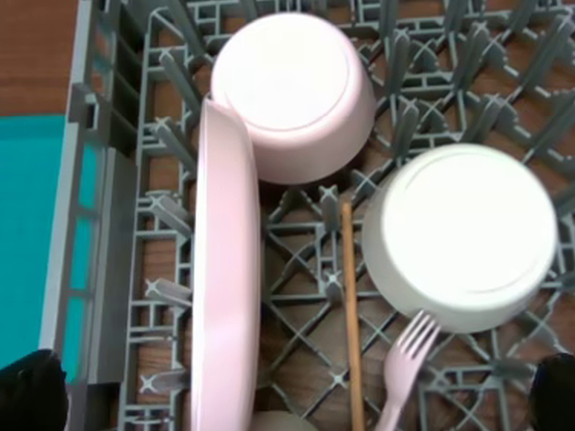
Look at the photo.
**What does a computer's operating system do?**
It manages the computer's hardware and lets other programs run and share its resources.

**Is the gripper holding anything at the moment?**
No, the gripper's dark fingertips are apart at the edges of the view with nothing held between them.

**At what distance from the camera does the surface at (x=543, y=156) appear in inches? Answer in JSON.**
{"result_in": 13.9}

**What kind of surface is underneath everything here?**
A brown wooden surface

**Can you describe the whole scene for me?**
A grey plastic dish rack with upright prongs holds a pink upturned bowl, a whitish upturned bowl, a pale pink dish standing on its edge, a thin wooden stick and a pale pink fork. The rack sits on a brown wooden surface, with a flat teal area visible to the left. Dark gripper tips show at the lower left and right edges.

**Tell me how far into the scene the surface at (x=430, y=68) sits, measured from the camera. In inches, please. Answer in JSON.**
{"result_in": 15.0}

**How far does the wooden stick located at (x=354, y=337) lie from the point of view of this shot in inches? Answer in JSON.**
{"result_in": 12.6}

